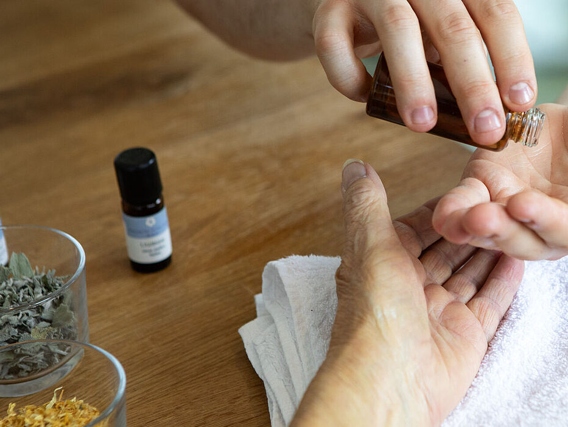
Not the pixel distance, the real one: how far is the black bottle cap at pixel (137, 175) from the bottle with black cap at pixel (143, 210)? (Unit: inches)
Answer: Best guess: 1.0 inches.
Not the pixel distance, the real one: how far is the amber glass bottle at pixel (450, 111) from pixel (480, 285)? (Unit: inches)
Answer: Best guess: 4.0 inches.
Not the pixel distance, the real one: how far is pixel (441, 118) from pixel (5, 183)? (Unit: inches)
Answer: Best guess: 13.3 inches.
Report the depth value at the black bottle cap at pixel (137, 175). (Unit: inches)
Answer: It's about 21.1 inches away.
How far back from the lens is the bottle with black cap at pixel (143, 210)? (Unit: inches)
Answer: Somewhere near 21.7 inches.
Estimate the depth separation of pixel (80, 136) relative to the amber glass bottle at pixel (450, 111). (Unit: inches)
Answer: 9.2 inches behind.
